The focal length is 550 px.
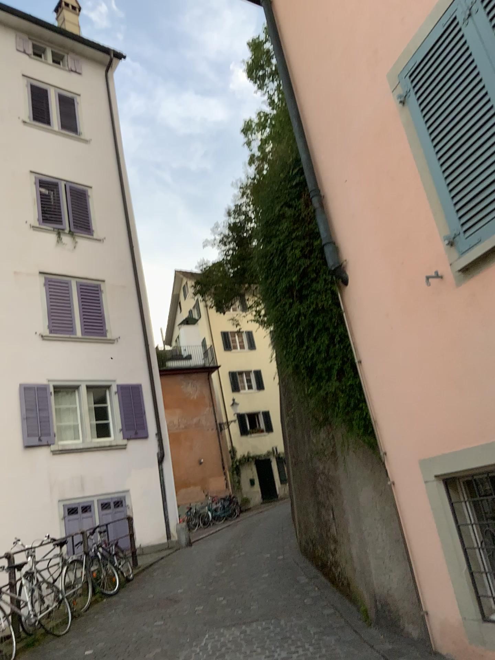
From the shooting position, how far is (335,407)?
4930 millimetres

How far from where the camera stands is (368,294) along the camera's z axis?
4.50 m

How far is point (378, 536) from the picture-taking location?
4648mm

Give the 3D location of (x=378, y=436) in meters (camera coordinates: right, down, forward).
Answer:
(1.07, 0.88, 4.54)

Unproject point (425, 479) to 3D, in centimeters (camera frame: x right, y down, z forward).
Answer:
(126, 108, 394)

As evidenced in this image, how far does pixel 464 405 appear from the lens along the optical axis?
3.52 m

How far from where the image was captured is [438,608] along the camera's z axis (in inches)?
155

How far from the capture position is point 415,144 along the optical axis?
377 cm

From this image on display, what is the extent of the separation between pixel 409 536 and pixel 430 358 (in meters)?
1.43

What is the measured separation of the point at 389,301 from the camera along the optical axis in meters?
4.22

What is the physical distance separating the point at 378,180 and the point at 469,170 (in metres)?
0.95

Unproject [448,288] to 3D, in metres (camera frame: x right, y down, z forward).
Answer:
(1.29, -0.26, 3.58)

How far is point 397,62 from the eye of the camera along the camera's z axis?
3922 millimetres

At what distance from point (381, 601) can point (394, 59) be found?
4241mm

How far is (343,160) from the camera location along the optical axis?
4.70 metres
